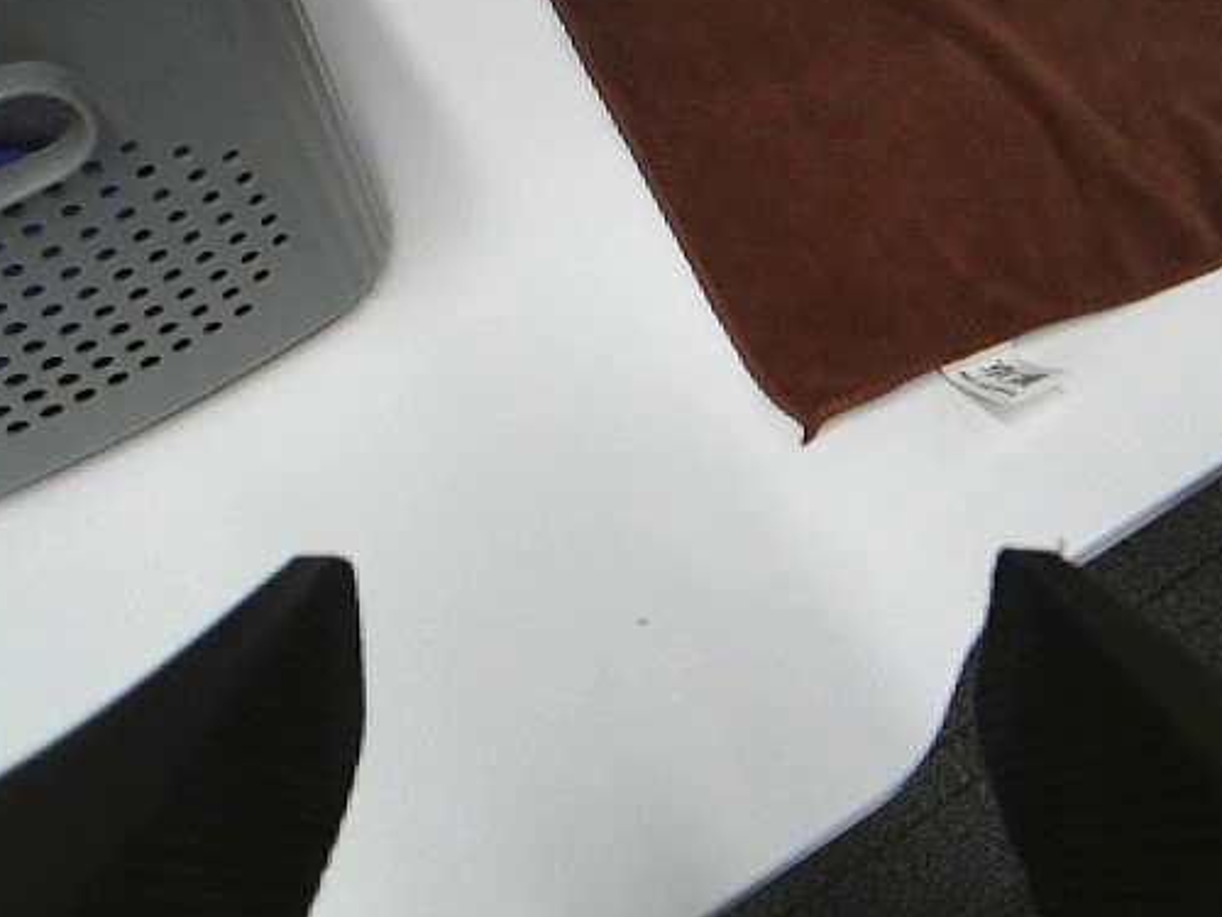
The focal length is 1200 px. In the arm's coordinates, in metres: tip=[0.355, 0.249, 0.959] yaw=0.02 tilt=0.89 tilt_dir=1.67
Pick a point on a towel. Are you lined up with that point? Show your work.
Towel: pixel (991, 59)
Going straight down, the gripper lands at: (723, 877)
Offset right in the image ≈ 0.107 m
Offset up in the image ≈ 0.284 m
Image right, in the arm's axes = (cos(yaw), sin(yaw)) = (cos(0.02), sin(0.02)) = (1.000, 0.020)
Image up, in the arm's axes = (-sin(yaw), cos(yaw)) = (-0.020, 1.000)
Move = offset right × image right + offset up × image up = 0.107 × (1.000, 0.020) + 0.284 × (-0.020, 1.000) = (0.101, 0.286) m
Target = tip + move = (0.355, 0.249) + (0.101, 0.286) = (0.456, 0.535) m
Distance to move = √(0.101² + 0.286²) = 0.303 m
Lined up (within 0.02 m)? 0.303 ≥ 0.02, so no
